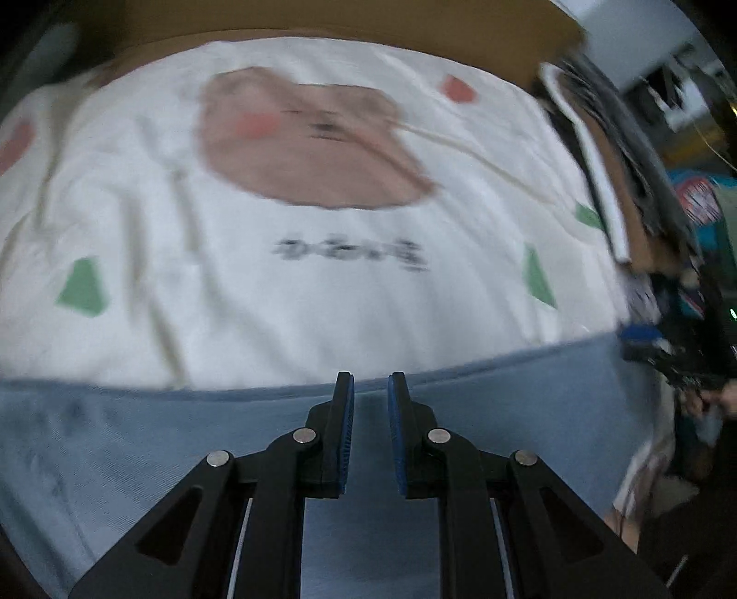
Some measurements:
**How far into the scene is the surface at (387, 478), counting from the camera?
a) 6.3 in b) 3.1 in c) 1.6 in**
a) 6.3 in

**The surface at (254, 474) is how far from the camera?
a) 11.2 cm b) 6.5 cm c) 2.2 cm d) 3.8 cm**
b) 6.5 cm

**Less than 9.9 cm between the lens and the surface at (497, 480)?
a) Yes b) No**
a) Yes

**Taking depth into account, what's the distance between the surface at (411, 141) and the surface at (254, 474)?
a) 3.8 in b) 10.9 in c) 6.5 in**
b) 10.9 in

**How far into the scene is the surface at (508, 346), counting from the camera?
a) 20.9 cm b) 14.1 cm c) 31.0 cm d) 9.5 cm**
a) 20.9 cm

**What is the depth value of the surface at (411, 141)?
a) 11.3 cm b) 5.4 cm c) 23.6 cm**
c) 23.6 cm

